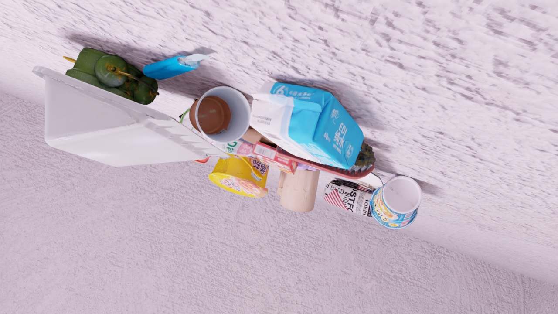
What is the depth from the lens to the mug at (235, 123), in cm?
60.1
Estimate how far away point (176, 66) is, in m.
0.492
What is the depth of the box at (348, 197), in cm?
108.6
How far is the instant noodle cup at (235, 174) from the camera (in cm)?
94.1
